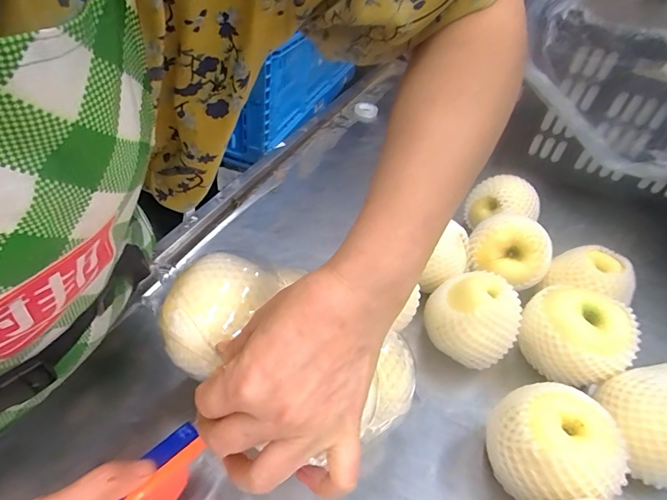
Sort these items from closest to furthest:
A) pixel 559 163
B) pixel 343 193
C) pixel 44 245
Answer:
pixel 44 245
pixel 343 193
pixel 559 163

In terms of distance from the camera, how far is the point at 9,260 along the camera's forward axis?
0.578 feet

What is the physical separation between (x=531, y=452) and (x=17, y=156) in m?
0.374

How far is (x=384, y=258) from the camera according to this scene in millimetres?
204

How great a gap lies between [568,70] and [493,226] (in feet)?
1.230

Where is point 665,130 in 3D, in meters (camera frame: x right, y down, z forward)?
(0.517, -0.186, 0.621)

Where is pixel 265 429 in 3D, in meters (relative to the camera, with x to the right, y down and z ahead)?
(-0.034, 0.089, 0.192)

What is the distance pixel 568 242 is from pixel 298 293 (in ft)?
2.214

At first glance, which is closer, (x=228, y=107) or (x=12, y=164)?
(x=12, y=164)

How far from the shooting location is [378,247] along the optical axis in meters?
0.205

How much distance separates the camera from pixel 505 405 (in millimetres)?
346

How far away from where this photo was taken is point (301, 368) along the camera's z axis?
7.56 inches

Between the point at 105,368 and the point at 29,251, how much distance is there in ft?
0.915

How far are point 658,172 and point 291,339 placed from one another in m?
0.690

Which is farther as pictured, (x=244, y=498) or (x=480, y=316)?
(x=480, y=316)

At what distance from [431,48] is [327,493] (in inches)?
10.20

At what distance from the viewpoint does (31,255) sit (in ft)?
0.608

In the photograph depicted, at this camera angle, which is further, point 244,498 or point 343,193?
point 343,193

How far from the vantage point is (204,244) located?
1.772ft

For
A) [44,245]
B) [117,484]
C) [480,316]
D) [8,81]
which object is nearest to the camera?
[8,81]

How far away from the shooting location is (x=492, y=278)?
414mm

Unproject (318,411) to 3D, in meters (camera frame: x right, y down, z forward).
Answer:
(-0.007, 0.082, 0.197)

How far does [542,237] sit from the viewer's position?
477 mm
